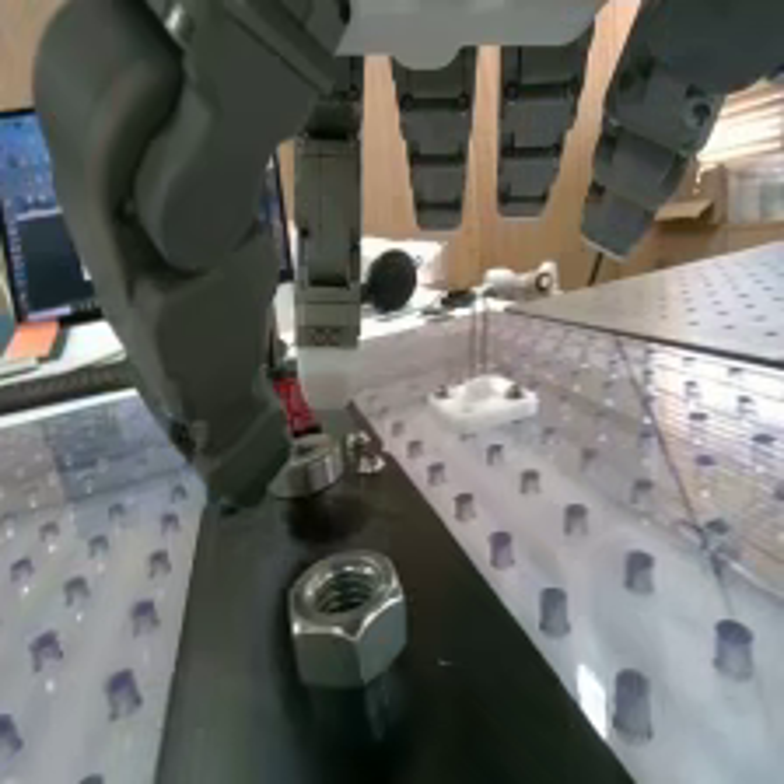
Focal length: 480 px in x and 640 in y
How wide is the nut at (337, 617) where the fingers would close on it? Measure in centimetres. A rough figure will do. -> 2
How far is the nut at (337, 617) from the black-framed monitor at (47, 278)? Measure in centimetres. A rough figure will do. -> 111
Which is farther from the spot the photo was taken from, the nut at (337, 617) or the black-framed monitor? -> black-framed monitor
